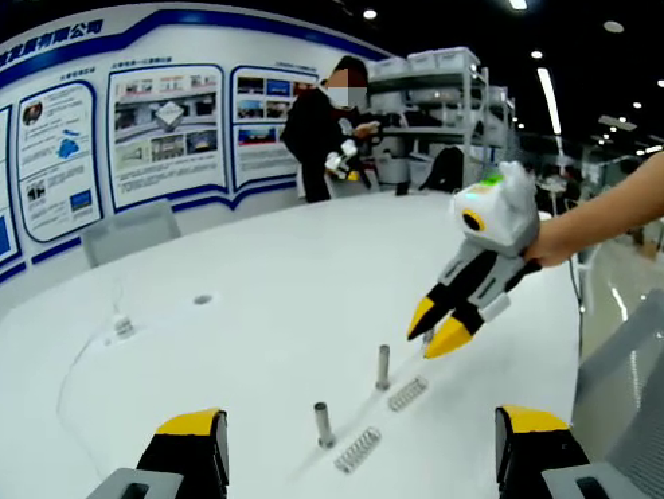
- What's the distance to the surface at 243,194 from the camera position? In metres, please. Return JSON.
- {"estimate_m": 2.39}
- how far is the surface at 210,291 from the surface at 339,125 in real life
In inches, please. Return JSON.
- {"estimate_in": 52}
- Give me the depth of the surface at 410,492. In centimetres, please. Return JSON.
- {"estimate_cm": 17}
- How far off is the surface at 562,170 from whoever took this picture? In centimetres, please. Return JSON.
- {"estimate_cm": 353}
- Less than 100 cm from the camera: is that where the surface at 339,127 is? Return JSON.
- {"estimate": false}
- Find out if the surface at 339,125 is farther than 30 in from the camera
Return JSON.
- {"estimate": true}
